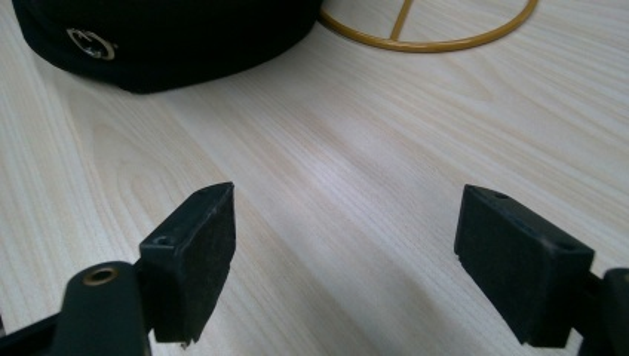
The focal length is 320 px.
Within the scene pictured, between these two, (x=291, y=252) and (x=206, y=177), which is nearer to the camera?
(x=291, y=252)

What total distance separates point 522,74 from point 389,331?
15.5 cm

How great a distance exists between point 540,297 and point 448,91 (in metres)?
0.134

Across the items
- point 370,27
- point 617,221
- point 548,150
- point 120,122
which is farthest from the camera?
point 370,27

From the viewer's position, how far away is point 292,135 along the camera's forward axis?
16.8cm

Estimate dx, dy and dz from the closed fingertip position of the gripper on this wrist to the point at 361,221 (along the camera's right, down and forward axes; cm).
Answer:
(1.2, 1.2, 2.7)

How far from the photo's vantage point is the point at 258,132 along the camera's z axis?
170mm

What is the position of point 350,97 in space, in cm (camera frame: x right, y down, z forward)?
(2.0, -4.5, 17.9)

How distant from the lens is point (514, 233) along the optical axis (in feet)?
0.238

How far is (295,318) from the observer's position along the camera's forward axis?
0.395ft

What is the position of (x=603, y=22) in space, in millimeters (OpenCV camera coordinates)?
(173, -93, 192)

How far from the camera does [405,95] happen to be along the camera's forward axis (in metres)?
0.176

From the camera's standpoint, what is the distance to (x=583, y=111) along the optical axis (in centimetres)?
15.9

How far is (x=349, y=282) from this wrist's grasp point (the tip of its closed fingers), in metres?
0.037

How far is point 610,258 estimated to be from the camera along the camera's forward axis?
0.122m

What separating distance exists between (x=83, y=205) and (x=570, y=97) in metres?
0.251

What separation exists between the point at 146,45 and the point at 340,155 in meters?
0.122

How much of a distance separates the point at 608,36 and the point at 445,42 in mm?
92

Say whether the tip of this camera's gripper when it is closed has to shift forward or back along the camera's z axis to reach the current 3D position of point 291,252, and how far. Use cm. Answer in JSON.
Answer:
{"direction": "forward", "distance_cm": 2.2}

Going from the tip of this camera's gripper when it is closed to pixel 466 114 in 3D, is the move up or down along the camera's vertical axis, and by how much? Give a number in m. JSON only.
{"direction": "up", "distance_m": 0.039}

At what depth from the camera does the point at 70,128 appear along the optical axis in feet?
0.608

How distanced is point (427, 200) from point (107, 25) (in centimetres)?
17.9

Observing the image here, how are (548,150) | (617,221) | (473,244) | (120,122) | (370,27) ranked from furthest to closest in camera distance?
1. (370,27)
2. (120,122)
3. (548,150)
4. (617,221)
5. (473,244)

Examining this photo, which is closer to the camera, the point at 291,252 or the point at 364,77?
the point at 291,252

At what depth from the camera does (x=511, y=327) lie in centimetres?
7.3

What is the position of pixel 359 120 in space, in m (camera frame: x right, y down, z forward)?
(0.024, -0.030, 0.169)
